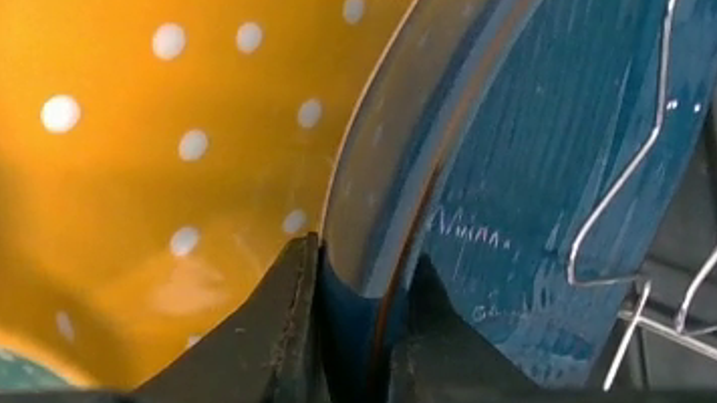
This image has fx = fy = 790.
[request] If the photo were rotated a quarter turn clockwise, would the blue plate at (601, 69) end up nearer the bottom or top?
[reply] bottom
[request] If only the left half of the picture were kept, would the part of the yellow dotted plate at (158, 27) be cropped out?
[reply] no
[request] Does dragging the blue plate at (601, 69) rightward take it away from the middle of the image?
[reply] yes
